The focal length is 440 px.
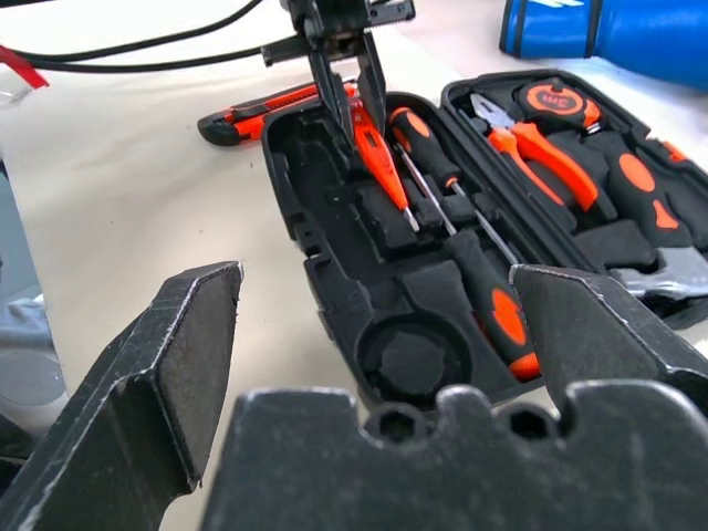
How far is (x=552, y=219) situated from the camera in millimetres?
263

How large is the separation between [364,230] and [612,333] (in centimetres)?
21.3

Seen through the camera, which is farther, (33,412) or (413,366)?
(33,412)

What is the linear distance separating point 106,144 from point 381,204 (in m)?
0.219

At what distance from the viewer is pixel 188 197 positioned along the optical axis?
29.5cm

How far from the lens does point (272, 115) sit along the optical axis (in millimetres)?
309

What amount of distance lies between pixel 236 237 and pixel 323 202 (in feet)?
0.198

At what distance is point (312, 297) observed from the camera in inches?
9.79

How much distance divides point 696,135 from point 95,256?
1.447ft

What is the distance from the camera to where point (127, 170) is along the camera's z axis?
12.22 inches

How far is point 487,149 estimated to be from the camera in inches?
11.94

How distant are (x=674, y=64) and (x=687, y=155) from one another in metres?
0.087

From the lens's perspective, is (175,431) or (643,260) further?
(643,260)

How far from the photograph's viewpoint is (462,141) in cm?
31.0

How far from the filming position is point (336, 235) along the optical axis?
0.268 meters

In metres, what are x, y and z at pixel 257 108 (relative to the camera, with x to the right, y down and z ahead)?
(-0.071, -0.118, 0.330)

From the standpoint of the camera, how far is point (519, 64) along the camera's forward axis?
40.6cm

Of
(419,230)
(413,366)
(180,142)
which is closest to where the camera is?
(413,366)

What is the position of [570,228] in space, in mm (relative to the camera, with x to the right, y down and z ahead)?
(135, -22, 264)

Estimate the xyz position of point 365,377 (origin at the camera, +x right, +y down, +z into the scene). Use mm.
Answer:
(7, 54, 206)

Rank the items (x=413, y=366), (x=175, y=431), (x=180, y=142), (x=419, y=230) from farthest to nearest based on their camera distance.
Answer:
(x=180, y=142) → (x=419, y=230) → (x=413, y=366) → (x=175, y=431)

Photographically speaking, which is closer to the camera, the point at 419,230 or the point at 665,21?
the point at 419,230

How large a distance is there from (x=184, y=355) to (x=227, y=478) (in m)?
0.028
